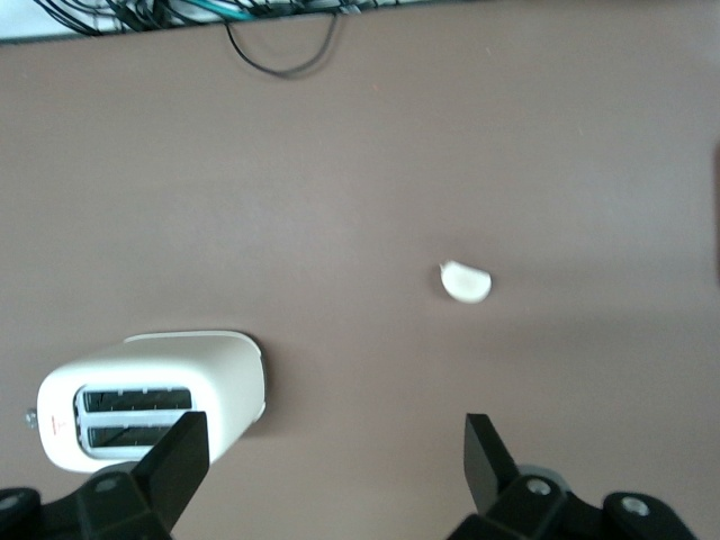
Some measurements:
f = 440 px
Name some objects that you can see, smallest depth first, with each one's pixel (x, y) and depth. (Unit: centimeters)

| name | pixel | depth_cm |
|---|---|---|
| white plastic piece | [223, 371] | 51.4 |
| white plastic piece | [465, 284] | 57.6 |

